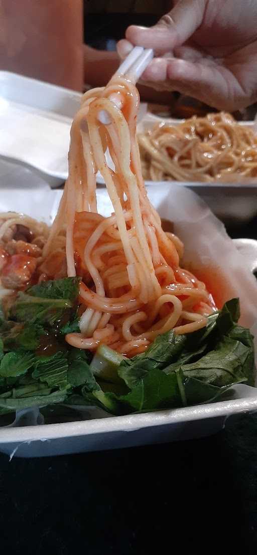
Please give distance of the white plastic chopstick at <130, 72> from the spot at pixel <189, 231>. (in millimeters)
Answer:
approx 159 millimeters
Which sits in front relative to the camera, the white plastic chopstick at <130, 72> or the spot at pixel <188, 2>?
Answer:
That's the white plastic chopstick at <130, 72>.
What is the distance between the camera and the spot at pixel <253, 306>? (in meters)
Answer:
0.363 meters or so.
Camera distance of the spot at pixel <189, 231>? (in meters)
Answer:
0.465 meters or so.
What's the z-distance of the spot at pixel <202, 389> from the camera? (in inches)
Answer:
The camera is 11.3 inches from the spot at pixel <202, 389>.
